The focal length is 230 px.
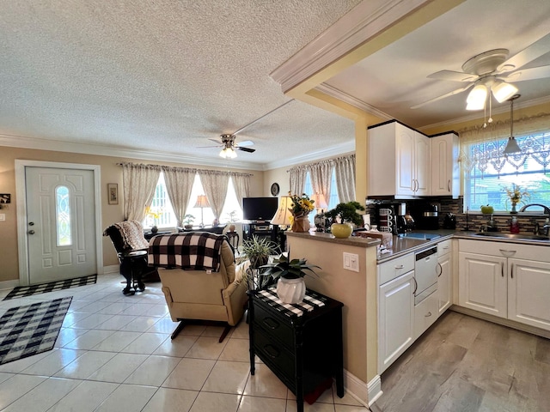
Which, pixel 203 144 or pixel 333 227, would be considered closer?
pixel 333 227

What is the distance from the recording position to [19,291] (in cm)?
354

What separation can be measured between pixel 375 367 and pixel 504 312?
69.3 inches

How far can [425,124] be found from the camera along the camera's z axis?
3262 mm

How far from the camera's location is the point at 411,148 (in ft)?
8.74

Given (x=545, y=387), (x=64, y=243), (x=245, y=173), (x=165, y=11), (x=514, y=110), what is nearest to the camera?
(x=165, y=11)

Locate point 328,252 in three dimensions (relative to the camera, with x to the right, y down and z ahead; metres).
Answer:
(0.40, 0.35, 1.67)

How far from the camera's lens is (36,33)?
4.83ft

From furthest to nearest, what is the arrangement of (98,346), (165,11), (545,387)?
(98,346) → (545,387) → (165,11)

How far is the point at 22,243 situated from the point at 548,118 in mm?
7463

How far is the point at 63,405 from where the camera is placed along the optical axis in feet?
4.95

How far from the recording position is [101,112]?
110 inches

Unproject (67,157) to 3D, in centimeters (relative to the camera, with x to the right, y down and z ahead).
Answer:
(-376, -88, 408)

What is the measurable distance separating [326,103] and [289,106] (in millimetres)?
629

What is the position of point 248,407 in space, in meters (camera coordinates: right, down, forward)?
(-0.17, 1.31, 1.47)

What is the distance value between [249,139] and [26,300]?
4.06 m

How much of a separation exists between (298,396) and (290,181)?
480 cm

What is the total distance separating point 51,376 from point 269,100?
313 centimetres

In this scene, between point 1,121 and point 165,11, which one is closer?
point 165,11

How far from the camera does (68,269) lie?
4.13 meters

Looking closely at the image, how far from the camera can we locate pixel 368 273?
1447mm

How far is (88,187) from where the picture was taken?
4297 millimetres
